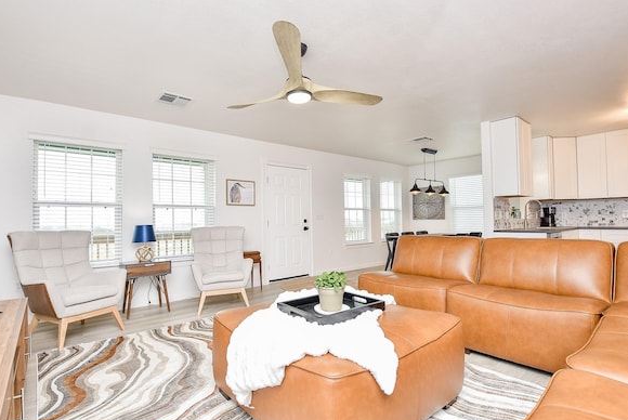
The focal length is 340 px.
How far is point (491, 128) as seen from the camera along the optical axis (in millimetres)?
4728

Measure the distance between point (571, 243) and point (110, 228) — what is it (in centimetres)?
464

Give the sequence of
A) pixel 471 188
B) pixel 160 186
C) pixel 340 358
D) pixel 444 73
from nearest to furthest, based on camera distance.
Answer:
1. pixel 340 358
2. pixel 444 73
3. pixel 160 186
4. pixel 471 188

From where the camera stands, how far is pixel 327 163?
656 cm

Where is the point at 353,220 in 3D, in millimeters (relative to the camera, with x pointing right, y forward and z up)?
(821, 7148, -217)

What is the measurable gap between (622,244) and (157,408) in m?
3.22

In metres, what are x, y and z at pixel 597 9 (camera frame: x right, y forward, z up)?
(1.79, 2.21, 1.27)

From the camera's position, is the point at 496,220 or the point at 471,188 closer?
the point at 496,220

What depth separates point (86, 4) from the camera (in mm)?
2034

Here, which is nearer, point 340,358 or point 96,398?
point 340,358

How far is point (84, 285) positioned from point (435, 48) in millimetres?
3839

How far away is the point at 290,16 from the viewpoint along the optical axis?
7.14 ft

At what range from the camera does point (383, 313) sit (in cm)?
201

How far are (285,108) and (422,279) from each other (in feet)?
7.89

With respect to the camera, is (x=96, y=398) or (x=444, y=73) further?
(x=444, y=73)

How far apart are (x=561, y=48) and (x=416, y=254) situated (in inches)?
80.6

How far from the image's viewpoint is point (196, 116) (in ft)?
13.8

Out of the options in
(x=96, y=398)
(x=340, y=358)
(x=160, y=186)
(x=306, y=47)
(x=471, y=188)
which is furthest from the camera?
(x=471, y=188)

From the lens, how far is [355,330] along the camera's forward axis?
156 centimetres

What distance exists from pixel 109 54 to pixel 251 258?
3068 millimetres

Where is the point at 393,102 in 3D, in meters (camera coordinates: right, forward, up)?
(0.88, 3.81, 1.19)

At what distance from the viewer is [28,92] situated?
335cm

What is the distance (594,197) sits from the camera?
223 inches
